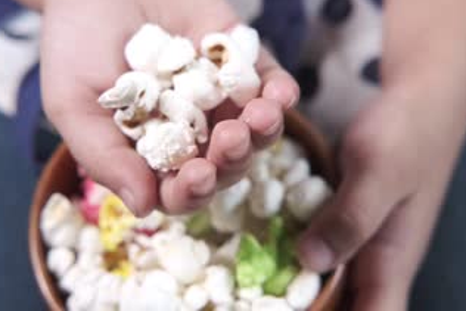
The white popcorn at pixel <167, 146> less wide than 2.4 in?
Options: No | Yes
Yes
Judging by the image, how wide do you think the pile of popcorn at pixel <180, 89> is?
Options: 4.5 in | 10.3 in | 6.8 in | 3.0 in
3.0 in
